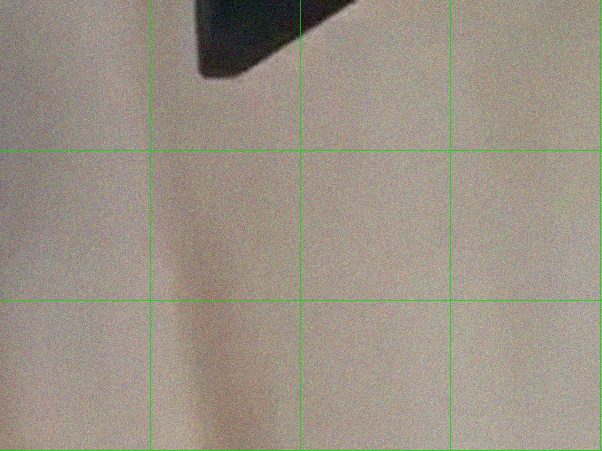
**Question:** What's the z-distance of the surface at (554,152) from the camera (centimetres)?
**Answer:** 19.9 centimetres

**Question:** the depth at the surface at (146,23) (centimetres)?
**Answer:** 20.1 centimetres

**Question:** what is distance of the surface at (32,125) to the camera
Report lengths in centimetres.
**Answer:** 21.1 centimetres

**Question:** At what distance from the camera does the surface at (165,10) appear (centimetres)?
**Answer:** 20.0 centimetres

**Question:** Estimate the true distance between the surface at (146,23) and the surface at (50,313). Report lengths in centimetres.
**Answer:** 7.0 centimetres

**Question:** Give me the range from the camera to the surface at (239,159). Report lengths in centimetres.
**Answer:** 20.7 centimetres

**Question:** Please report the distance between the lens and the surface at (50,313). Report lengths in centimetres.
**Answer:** 22.3 centimetres

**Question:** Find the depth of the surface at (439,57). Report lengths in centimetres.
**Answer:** 19.6 centimetres

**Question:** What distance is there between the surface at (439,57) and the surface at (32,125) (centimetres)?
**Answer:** 8.5 centimetres

